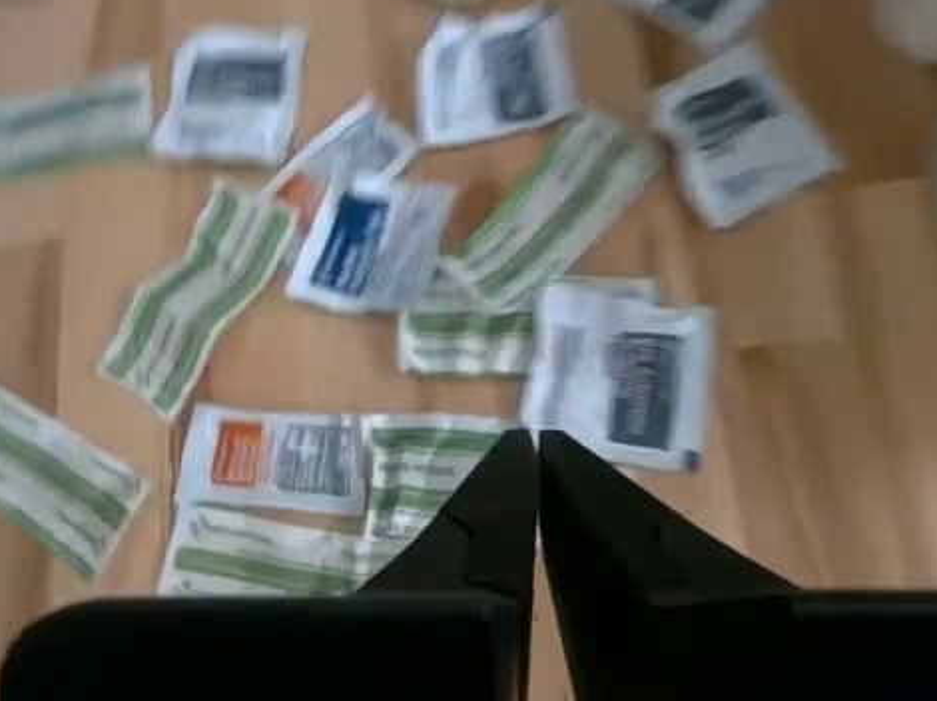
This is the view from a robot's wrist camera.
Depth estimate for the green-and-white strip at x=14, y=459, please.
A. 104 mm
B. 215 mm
B
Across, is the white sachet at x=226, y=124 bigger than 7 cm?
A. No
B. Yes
A
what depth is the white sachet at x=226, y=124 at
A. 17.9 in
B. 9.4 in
B
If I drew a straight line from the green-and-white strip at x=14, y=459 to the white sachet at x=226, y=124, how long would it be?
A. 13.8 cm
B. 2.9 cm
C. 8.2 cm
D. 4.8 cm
A
